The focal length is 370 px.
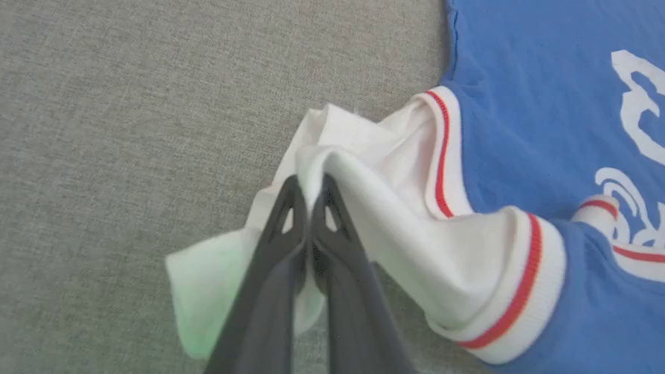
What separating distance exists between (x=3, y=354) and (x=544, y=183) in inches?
8.29

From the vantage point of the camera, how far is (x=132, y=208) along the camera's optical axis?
118 mm

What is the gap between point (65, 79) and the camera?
12.2 cm

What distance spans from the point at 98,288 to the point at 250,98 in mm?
86

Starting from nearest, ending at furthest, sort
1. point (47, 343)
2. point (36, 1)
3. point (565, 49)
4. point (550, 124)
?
point (47, 343), point (36, 1), point (550, 124), point (565, 49)

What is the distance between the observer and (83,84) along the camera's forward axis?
0.123 m

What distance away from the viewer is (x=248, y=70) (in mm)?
146

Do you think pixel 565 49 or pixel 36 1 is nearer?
pixel 36 1

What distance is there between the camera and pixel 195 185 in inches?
4.99

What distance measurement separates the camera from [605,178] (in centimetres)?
18.9

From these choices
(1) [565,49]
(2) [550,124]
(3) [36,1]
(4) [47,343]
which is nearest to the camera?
(4) [47,343]

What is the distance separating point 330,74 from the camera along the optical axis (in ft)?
0.516

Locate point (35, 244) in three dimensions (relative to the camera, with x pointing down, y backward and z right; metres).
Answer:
(0.019, -0.107, -0.095)

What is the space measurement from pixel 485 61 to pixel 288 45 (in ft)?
0.332

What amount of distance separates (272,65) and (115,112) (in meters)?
0.065

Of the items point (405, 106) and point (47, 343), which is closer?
point (47, 343)

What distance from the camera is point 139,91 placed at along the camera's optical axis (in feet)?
0.423

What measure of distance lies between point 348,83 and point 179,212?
0.089m

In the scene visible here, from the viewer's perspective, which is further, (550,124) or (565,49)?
(565,49)

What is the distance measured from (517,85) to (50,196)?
209 mm

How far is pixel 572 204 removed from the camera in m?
0.171

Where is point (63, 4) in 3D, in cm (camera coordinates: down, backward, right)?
(-7.4, -12.9, -10.9)

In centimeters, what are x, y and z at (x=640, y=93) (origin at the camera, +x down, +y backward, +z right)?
(-5.7, -22.7, 18.7)
